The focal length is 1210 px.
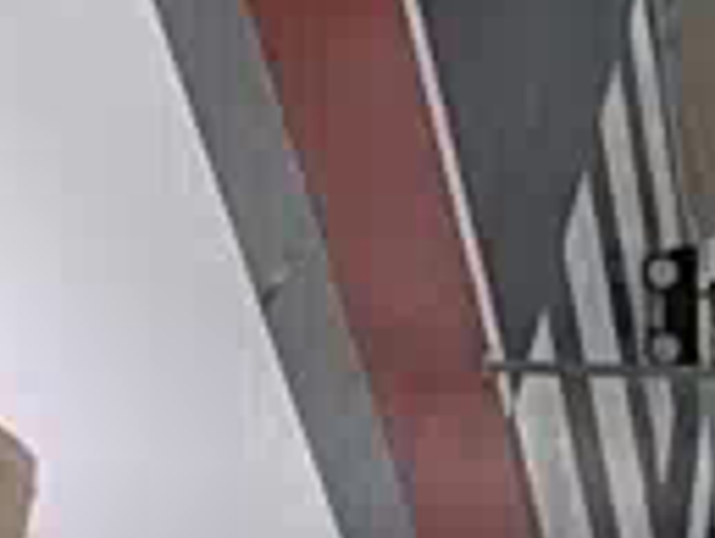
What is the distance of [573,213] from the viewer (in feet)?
16.475

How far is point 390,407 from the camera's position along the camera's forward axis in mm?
3082

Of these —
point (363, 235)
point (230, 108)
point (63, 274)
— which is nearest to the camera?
point (63, 274)

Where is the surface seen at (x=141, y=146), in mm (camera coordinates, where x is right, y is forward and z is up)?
(-96, 522, 54)

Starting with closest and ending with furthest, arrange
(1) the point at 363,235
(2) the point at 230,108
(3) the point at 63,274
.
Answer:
(3) the point at 63,274
(2) the point at 230,108
(1) the point at 363,235

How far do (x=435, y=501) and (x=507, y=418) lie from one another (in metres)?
0.755

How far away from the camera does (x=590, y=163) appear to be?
5344 millimetres

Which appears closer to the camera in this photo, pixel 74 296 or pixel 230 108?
pixel 74 296

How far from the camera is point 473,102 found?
3.834 meters

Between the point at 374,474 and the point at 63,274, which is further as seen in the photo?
the point at 374,474

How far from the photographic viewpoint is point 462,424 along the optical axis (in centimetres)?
362.4

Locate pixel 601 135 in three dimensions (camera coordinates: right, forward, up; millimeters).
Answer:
(1068, 5605, 602)

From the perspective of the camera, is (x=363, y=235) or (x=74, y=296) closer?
(x=74, y=296)

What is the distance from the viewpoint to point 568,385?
191.50 inches

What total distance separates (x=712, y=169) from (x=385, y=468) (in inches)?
252.00

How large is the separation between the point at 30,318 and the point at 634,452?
5.885m

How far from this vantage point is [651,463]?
6.505 meters

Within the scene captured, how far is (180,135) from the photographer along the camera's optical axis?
550 millimetres

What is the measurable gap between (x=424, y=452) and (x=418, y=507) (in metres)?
0.148

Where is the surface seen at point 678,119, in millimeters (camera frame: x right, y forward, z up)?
(1905, 7611, 912)

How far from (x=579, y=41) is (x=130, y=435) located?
195.64 inches

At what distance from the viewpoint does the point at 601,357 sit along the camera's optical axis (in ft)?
17.892

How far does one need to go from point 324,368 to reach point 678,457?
16.666ft
